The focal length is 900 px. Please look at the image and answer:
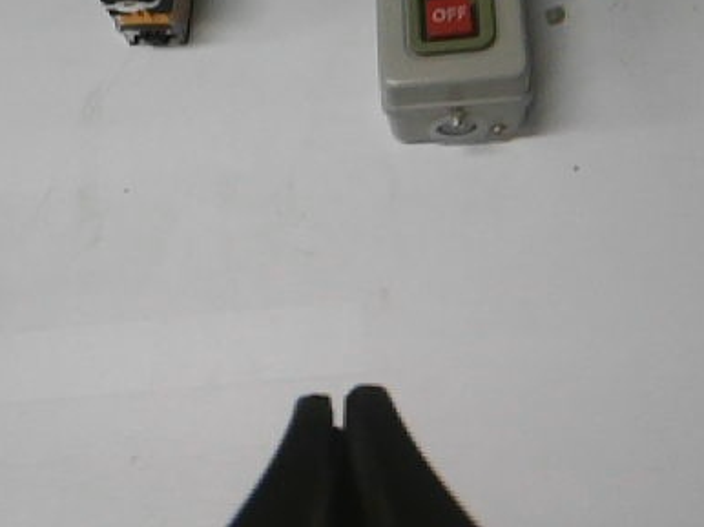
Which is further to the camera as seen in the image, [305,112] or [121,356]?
[305,112]

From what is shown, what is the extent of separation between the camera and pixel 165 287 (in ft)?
1.22

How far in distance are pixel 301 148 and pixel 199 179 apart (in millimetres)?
47

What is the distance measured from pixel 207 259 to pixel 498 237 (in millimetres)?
121

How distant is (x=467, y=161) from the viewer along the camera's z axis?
376 millimetres

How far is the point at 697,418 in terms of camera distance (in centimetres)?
32.6

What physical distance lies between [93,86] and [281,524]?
36.5 centimetres

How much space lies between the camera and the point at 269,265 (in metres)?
0.37

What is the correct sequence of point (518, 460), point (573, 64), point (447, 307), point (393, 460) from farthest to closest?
point (573, 64)
point (447, 307)
point (518, 460)
point (393, 460)

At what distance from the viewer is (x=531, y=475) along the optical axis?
32.7cm

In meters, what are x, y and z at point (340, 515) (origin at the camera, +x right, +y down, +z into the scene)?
(-0.001, 0.024, 0.089)

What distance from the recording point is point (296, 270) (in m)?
0.37

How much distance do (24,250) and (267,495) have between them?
32.9 cm

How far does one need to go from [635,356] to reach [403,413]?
88 mm

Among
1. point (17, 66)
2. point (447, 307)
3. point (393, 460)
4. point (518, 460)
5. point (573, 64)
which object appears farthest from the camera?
point (17, 66)

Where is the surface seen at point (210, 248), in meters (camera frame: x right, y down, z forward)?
(-0.059, -0.006, 0.377)

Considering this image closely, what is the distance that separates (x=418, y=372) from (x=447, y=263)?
0.151ft

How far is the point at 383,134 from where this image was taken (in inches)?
15.19

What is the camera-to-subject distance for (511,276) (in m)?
0.35

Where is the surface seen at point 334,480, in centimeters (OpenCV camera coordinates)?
(-0.2, 2.2, 9.1)

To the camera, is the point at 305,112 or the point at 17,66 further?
the point at 17,66

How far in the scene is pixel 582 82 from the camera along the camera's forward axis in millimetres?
382

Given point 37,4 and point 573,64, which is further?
point 37,4
